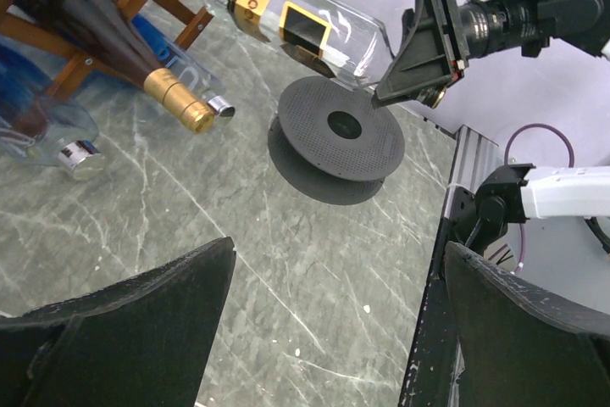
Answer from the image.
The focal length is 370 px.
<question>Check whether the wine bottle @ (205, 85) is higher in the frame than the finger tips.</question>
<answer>Yes</answer>
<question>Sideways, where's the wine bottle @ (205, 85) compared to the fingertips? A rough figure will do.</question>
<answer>Left by 171 millimeters</answer>
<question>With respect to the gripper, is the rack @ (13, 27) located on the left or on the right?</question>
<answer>Left</answer>
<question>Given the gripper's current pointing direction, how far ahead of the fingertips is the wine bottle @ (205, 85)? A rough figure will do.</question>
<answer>299 millimeters</answer>
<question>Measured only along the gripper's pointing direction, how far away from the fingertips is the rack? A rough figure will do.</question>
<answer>244 millimeters</answer>
